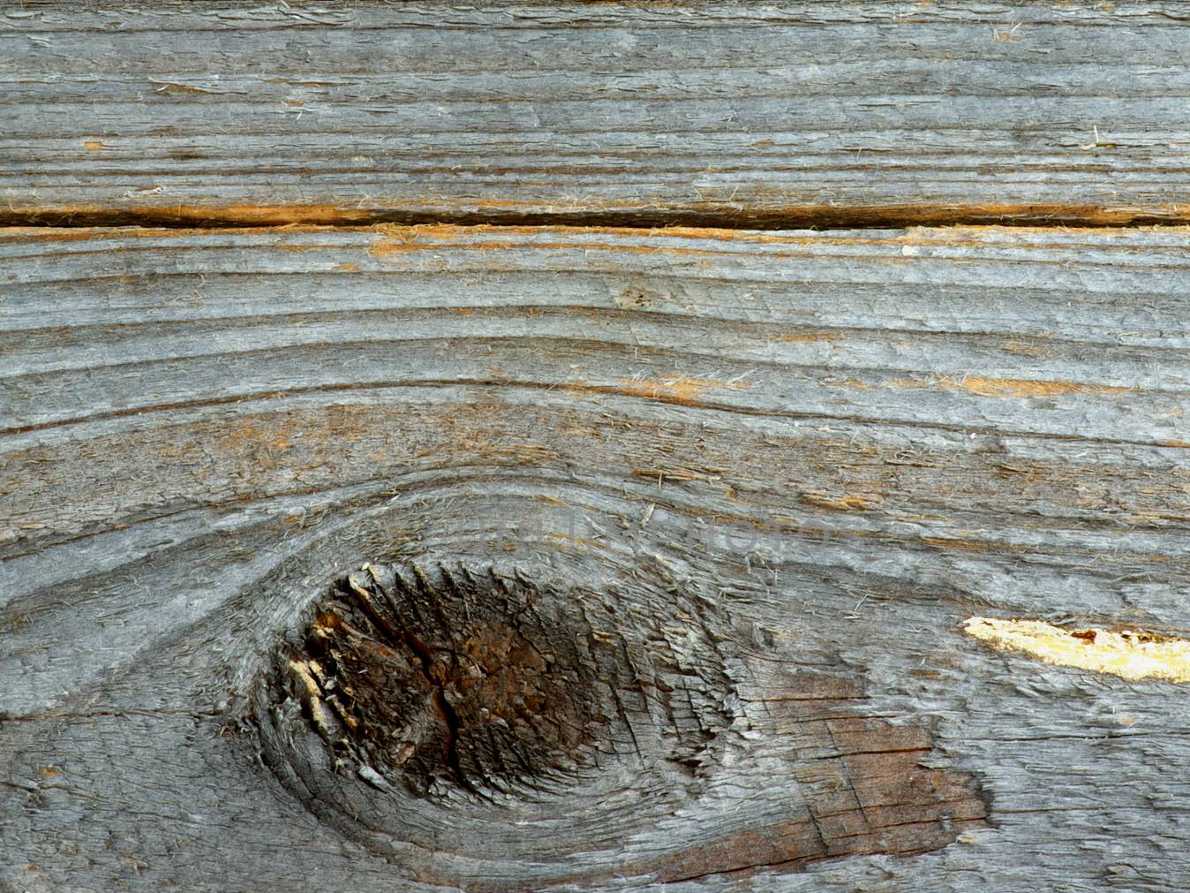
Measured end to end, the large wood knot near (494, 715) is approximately 5.3 cm.
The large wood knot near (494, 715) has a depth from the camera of 19.4 cm.
